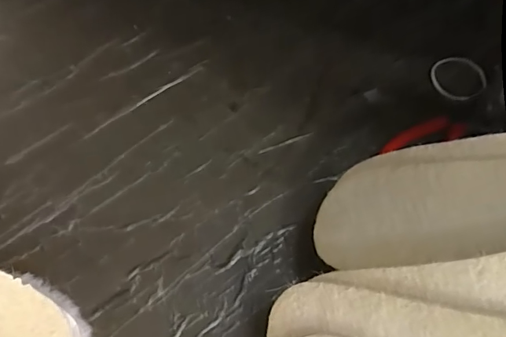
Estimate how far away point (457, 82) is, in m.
0.359
